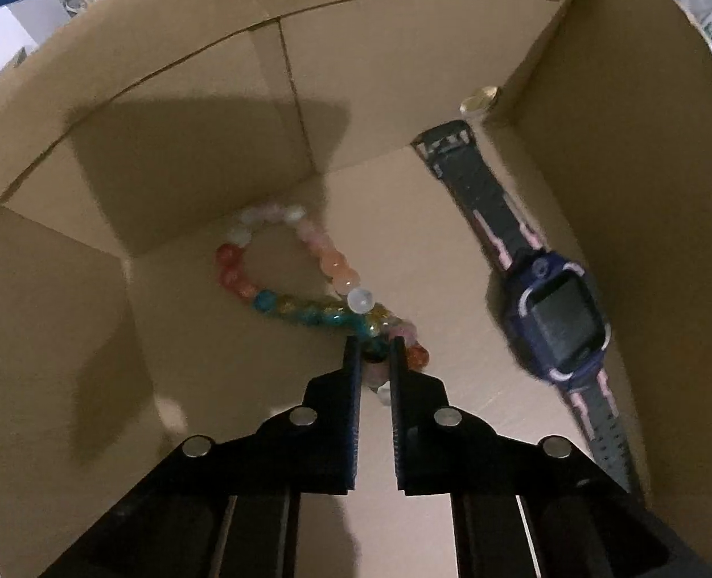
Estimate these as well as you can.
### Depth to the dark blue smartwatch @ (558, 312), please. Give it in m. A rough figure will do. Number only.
0.12

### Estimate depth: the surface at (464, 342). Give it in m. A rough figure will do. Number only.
0.13

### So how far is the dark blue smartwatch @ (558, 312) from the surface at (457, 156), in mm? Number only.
81

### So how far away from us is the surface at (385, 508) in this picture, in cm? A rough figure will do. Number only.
12

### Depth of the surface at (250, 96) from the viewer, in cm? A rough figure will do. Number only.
10

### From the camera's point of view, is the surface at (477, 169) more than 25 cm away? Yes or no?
no

